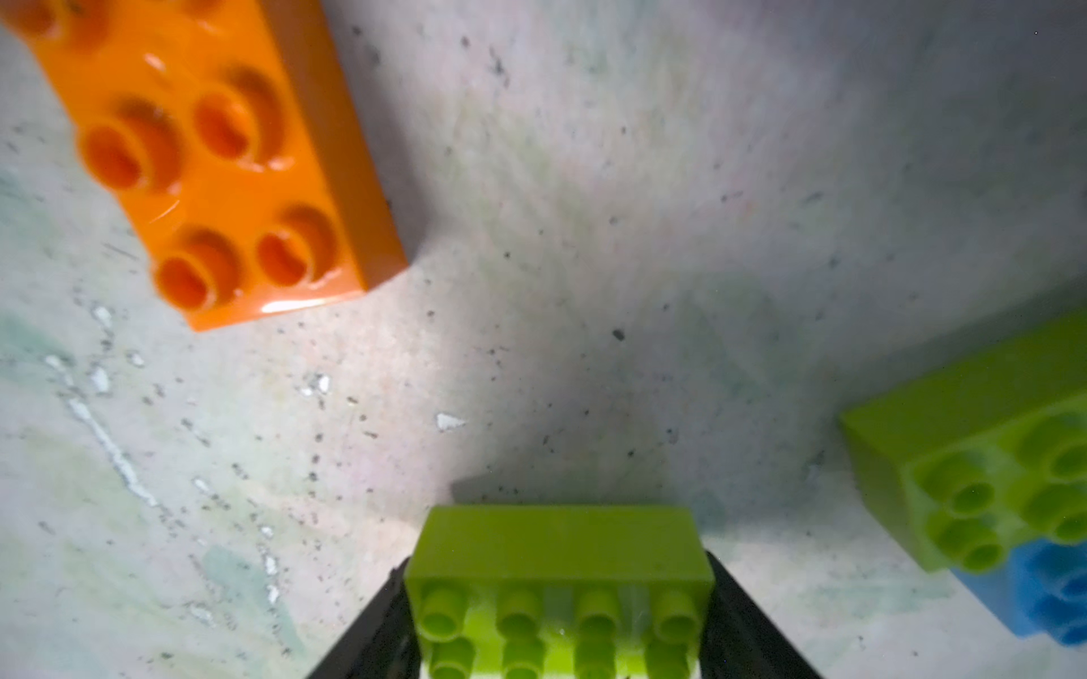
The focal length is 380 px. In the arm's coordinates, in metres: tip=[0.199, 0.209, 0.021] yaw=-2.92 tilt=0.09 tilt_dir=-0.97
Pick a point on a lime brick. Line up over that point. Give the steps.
Lime brick: pixel (559, 546)
Where the gripper would land: (550, 568)
Error right in the image ≈ 0.003 m
Error up in the image ≈ 0.016 m
Image right, in the arm's axes = (cos(yaw), sin(yaw)) = (cos(-2.92), sin(-2.92)) = (-0.976, -0.220)
Image up, in the arm's axes = (-sin(yaw), cos(yaw)) = (0.220, -0.976)
Move = error right * image right + error up * image up = 0.003 * (-0.976, -0.220) + 0.016 * (0.220, -0.976) = (0.001, -0.016) m
New position = tip + move = (0.199, 0.209) + (0.001, -0.016) = (0.200, 0.193) m
Length of the move = sqrt(0.001^2 + (-0.016)^2) = 0.016 m
Lined up before the move (within 0.02 m)? 0.016 < 0.02, so yes
